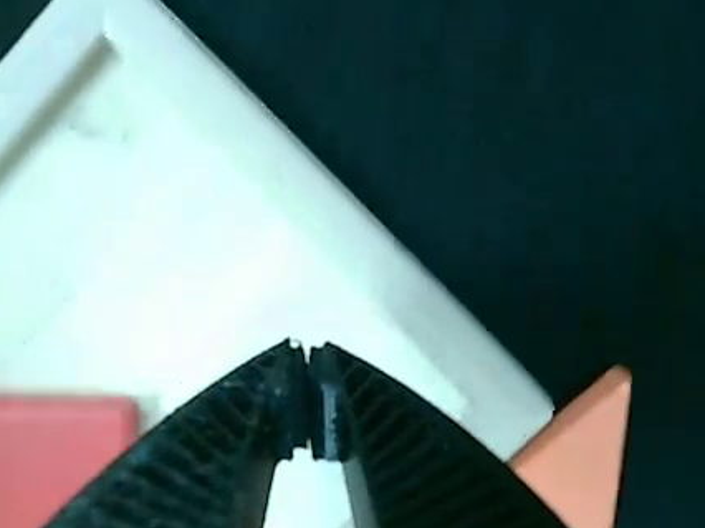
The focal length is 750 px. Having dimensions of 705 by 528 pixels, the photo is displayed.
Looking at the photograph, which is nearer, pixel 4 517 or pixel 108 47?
pixel 108 47

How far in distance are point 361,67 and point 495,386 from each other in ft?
0.232

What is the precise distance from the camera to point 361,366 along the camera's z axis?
4.86 inches

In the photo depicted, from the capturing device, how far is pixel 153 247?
152mm

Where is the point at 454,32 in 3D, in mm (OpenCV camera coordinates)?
(19, -44, 143)

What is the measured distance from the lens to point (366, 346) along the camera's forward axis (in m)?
0.157

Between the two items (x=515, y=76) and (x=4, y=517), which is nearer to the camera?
(x=515, y=76)

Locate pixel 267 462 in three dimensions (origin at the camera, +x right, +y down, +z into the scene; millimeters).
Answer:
(-13, 29, 111)

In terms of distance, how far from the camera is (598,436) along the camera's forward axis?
153 mm

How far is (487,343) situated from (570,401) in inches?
0.93

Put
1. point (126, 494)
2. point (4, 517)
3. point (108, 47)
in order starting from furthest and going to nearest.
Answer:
point (4, 517)
point (108, 47)
point (126, 494)

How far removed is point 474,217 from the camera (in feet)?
0.498

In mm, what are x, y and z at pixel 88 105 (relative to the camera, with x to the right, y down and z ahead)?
(-51, -31, 145)

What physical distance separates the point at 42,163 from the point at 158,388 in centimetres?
5.1

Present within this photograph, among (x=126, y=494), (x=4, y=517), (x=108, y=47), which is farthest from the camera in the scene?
(x=4, y=517)

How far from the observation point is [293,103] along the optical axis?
146 mm

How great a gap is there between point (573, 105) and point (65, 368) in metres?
0.117

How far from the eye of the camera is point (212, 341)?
0.157 m

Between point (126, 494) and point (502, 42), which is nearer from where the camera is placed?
point (126, 494)

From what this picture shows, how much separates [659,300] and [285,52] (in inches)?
3.58

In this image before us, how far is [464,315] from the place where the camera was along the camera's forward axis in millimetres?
154

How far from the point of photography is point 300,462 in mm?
164

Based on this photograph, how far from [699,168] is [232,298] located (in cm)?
9.7
